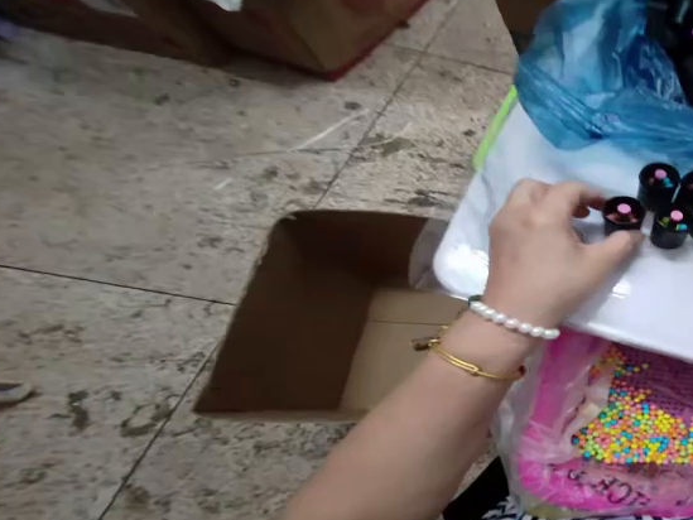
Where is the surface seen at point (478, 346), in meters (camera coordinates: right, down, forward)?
(0.055, 0.062, 0.251)

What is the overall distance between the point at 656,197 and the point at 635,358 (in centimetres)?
20.9

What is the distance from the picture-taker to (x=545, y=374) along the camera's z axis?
0.31 meters

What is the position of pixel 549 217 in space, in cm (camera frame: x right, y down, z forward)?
(9.4, -4.0, 24.3)

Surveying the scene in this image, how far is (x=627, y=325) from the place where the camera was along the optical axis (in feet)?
0.85

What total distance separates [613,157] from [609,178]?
0.03 meters

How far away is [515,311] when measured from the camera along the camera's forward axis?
24.2 cm

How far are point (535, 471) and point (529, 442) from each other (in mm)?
31

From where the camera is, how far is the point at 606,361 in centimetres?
35.6

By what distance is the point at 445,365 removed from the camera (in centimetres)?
26.1

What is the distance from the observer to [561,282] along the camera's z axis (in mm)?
231

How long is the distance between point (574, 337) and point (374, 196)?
104.7cm

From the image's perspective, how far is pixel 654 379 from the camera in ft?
1.07

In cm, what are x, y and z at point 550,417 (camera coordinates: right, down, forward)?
(12.0, 15.9, 30.3)

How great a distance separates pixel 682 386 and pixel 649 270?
0.591 feet

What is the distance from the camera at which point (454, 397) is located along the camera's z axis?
0.823 ft

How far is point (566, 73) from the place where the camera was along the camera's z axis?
0.36m
